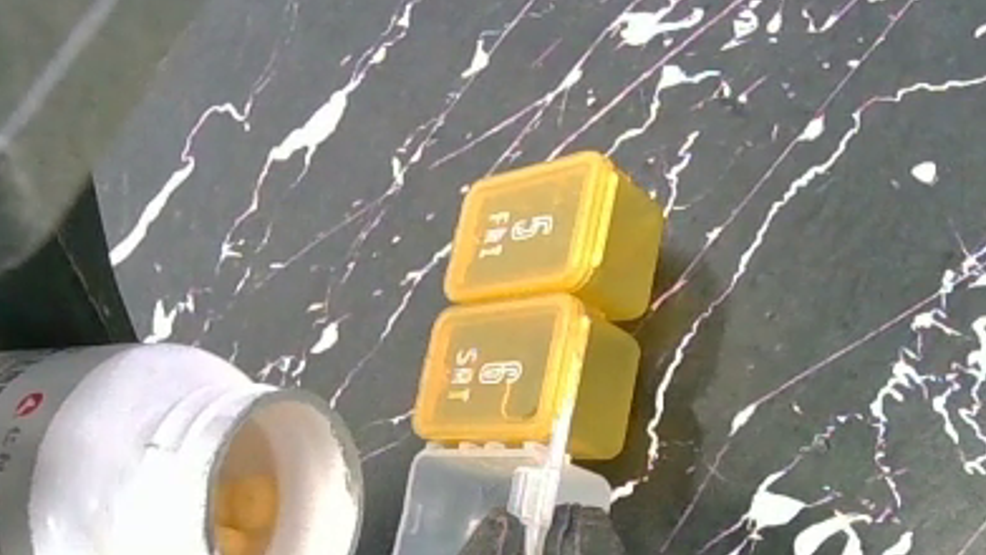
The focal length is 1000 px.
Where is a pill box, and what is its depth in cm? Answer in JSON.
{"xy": [568, 225], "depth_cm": 18.7}
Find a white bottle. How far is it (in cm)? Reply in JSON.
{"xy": [134, 503], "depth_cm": 13.9}
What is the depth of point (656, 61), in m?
0.234
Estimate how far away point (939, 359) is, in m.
0.184
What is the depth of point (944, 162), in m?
0.196
